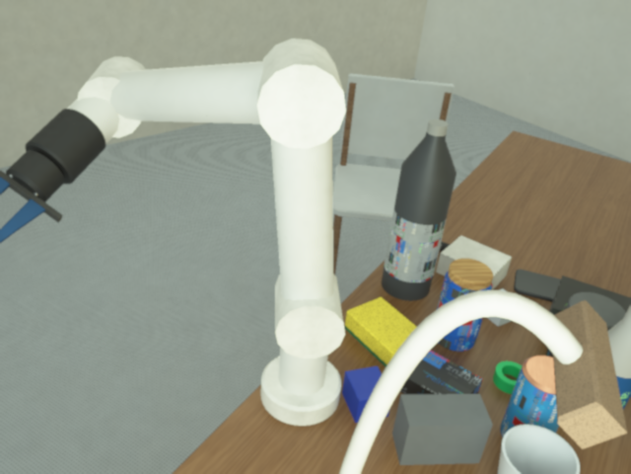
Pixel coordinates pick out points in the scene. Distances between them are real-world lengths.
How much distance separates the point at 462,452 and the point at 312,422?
0.642ft

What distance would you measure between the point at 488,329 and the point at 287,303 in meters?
0.434

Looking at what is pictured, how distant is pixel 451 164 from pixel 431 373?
32.1 cm

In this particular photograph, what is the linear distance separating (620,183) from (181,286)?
5.574ft

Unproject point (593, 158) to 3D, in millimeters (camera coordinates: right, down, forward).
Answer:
(767, -217, 1654)

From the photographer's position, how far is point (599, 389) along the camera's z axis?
30.7 cm

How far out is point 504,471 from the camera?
0.679 meters

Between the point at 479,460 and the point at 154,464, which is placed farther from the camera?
the point at 154,464

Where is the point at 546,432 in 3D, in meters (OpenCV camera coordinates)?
(0.273, 0.230, 0.708)

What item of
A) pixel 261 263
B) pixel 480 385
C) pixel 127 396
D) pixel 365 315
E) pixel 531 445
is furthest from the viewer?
pixel 261 263

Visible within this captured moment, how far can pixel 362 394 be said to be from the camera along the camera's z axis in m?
0.792

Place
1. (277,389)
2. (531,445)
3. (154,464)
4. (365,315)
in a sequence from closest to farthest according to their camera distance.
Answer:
(531,445) → (277,389) → (365,315) → (154,464)

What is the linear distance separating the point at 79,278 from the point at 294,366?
1981 mm

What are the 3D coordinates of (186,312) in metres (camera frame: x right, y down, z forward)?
(-0.511, 0.300, 2.379)

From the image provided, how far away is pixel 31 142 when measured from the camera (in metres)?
0.728

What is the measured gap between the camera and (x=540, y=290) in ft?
3.569

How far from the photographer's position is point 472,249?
1120 millimetres

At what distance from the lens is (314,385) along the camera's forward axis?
79.0 cm

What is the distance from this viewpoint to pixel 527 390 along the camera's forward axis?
2.425 ft

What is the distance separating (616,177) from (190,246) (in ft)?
6.022

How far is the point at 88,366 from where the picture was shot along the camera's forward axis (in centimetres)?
209.3

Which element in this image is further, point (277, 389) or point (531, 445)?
point (277, 389)

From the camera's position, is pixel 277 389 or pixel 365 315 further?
pixel 365 315
